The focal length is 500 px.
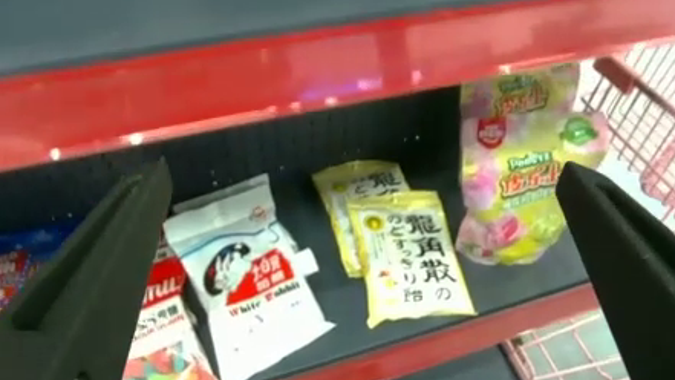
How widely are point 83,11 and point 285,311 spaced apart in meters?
0.392

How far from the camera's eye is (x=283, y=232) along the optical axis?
0.631 meters

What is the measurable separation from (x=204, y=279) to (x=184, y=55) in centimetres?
38.0

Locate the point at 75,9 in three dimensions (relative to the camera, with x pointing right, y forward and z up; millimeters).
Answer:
(-140, 267, 96)

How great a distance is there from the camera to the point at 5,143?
0.747ft

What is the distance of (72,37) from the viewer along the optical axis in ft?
0.803

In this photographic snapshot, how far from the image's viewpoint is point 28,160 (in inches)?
9.15

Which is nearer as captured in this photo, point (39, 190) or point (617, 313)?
point (617, 313)

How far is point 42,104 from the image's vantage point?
0.228 metres

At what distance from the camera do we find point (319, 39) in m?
0.255

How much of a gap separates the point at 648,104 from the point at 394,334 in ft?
1.299

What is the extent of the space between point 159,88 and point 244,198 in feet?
1.342

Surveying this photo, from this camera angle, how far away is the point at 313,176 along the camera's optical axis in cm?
73.7

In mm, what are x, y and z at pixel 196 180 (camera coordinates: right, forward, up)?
(-192, 680, 12)

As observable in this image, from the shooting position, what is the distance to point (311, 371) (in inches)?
21.84

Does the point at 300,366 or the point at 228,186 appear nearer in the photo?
the point at 300,366

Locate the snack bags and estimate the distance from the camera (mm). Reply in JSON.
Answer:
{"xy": [256, 282], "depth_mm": 578}

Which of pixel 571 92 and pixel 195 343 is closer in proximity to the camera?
pixel 195 343
